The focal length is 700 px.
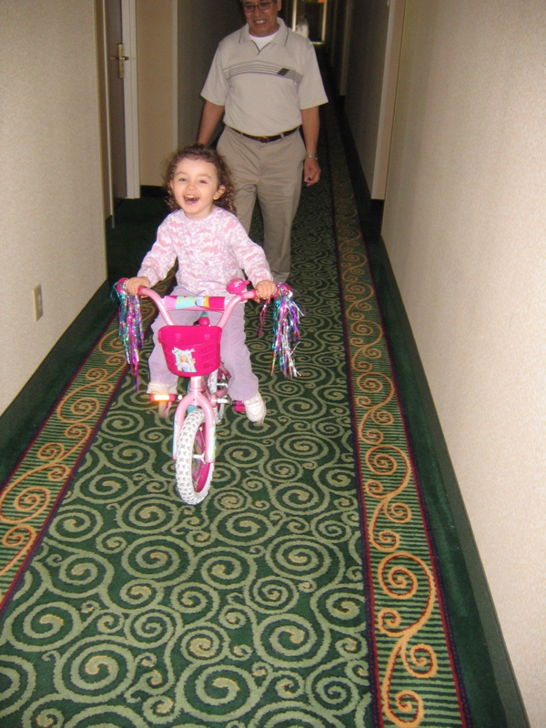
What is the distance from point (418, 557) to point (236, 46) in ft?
9.27

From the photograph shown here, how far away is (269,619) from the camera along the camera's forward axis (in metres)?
2.22

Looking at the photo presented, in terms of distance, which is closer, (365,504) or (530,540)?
(530,540)

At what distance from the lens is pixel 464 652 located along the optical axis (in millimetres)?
2131

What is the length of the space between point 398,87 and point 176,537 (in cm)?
396

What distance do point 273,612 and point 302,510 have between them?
531mm

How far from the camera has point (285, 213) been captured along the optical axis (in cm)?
418

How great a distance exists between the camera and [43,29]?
10.3 ft

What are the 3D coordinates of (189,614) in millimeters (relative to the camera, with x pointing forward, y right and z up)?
(2227, -266, -802)

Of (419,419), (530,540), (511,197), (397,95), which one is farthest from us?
(397,95)

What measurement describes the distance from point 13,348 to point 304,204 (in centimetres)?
408

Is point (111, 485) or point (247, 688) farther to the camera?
point (111, 485)

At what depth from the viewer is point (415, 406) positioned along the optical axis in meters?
3.41

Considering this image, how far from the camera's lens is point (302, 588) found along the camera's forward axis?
2354mm

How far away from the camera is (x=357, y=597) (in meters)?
2.32

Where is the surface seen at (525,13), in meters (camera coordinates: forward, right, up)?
(2.16, 0.78, 1.09)

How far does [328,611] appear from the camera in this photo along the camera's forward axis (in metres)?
2.26

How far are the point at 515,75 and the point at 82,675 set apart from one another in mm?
2258

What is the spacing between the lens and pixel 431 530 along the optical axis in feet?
8.63

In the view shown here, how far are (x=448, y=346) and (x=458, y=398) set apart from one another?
0.31 m

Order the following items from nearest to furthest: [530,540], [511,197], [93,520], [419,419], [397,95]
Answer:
[530,540] → [511,197] → [93,520] → [419,419] → [397,95]

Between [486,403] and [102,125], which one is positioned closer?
[486,403]

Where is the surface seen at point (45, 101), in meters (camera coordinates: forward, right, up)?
(3.22, -1.05, 1.22)
